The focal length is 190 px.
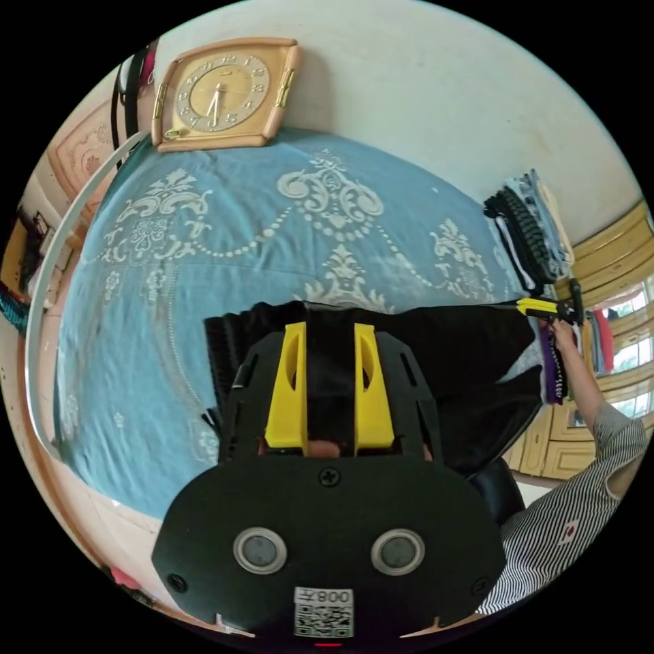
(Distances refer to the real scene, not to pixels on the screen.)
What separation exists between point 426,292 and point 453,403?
254mm

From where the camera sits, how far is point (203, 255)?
28.6cm

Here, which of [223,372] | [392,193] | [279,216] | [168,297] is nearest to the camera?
[223,372]

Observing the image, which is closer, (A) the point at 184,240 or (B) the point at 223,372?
(B) the point at 223,372

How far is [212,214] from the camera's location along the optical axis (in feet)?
1.00

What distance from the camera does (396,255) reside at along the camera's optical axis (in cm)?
40.3

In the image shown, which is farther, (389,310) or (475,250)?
(475,250)

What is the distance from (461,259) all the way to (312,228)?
46.2 cm

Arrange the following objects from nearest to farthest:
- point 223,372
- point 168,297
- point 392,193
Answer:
point 223,372 → point 168,297 → point 392,193

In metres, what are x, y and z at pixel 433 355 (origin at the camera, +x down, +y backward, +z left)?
(0.045, -0.345, -0.206)

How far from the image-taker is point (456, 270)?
1.517ft

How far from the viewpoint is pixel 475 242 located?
544mm

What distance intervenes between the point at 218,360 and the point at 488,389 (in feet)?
1.91

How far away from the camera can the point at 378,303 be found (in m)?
0.36

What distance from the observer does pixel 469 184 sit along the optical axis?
1.911 feet

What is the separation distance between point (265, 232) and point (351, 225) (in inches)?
7.35

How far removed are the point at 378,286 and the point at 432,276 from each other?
17.1 cm

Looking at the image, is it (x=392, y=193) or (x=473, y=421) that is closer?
(x=473, y=421)

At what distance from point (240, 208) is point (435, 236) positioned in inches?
20.23

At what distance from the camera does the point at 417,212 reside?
465mm

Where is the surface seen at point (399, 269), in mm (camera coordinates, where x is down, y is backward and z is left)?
(-140, -396, -155)

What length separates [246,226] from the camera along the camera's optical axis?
12.61 inches

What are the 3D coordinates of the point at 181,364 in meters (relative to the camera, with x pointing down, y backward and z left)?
(0.051, -0.243, 0.231)
